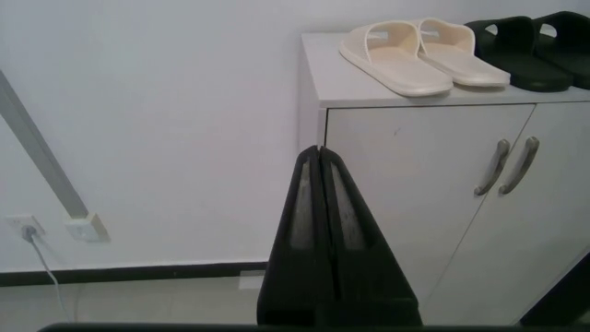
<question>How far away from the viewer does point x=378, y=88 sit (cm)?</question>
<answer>Along the camera's viewing axis, point x=378, y=88 is 30.2 cm out.</answer>
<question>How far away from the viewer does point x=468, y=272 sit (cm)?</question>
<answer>Along the camera's viewing axis, point x=468, y=272 is 50.7 cm out.</answer>
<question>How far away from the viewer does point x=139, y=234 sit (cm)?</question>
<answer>Along the camera's viewing axis, point x=139, y=234 is 74.0 cm out.</answer>
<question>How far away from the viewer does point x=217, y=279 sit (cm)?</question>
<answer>Along the camera's viewing axis, point x=217, y=279 is 84.5 cm out.</answer>
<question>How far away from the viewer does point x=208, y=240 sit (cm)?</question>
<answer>Along the camera's viewing axis, point x=208, y=240 is 76.9 cm out.</answer>
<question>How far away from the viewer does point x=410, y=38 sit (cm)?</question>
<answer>Along the camera's viewing axis, point x=410, y=38 is 34.4 cm out.</answer>
